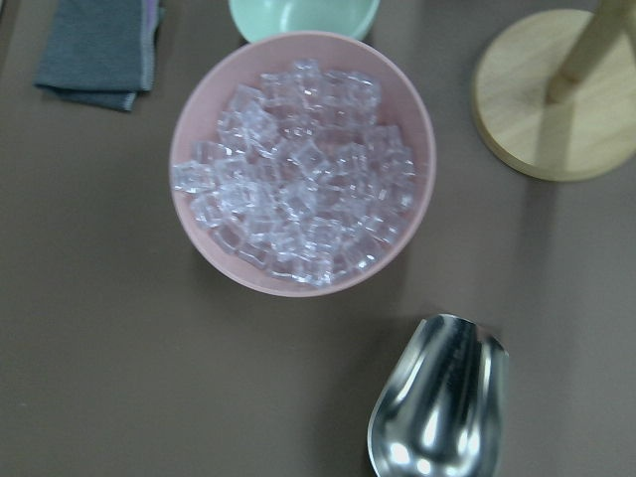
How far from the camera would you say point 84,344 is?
18.02 inches

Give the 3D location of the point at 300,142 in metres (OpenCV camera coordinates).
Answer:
(-0.016, -0.080, 0.391)

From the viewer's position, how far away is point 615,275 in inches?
14.66

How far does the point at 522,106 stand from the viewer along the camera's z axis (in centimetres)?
39.3

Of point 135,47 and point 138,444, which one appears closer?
point 138,444

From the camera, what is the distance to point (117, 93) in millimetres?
474

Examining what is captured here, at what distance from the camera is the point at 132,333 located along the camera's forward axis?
449mm

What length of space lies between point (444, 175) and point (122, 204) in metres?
0.317

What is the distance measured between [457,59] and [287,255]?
0.238 metres

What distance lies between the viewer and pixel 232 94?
0.374m

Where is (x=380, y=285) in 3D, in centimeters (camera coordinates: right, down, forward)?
(5.4, 4.3, 40.7)

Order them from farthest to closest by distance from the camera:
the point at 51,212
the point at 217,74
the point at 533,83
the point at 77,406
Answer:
1. the point at 51,212
2. the point at 77,406
3. the point at 533,83
4. the point at 217,74

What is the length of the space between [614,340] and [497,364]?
97 mm

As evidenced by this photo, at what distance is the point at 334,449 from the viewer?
0.399 metres

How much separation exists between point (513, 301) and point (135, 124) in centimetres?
40.1

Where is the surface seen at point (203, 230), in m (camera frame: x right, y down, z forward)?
(-0.090, -0.005, 0.356)

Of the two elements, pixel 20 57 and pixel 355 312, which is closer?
pixel 355 312

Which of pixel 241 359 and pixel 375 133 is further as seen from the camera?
pixel 241 359

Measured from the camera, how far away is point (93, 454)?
443 mm

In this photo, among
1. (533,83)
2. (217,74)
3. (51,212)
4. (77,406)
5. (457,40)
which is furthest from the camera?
(51,212)

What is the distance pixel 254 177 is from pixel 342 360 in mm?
177

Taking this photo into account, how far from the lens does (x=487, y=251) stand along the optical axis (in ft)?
1.292

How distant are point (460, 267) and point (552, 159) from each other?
117mm
